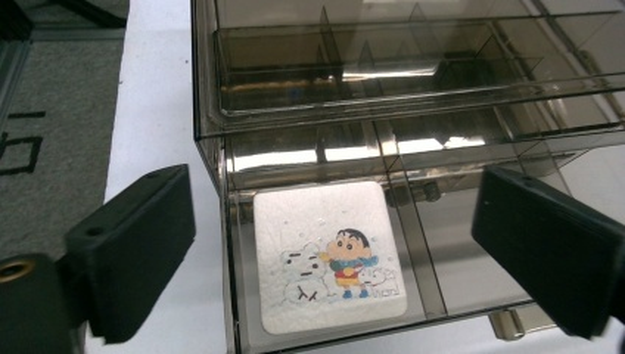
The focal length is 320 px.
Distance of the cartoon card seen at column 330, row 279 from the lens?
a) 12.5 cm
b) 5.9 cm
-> a
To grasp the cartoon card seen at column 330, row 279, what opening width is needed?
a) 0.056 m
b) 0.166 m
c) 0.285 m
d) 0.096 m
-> a
